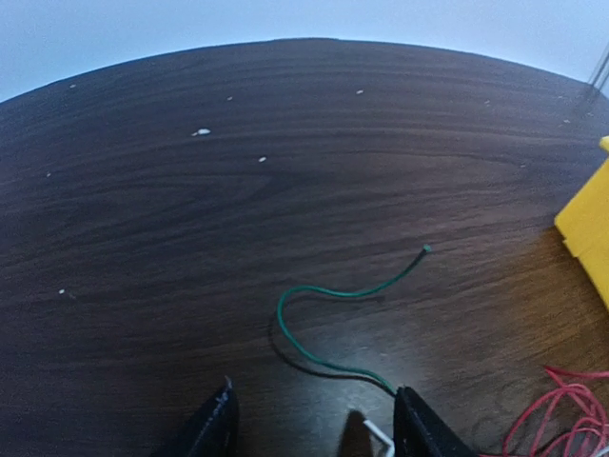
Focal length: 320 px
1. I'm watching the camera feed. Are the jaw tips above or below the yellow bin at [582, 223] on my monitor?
Below
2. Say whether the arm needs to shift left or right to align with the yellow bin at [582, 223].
Right
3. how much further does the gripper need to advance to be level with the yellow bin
~8.7 cm
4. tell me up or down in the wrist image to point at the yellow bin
Up
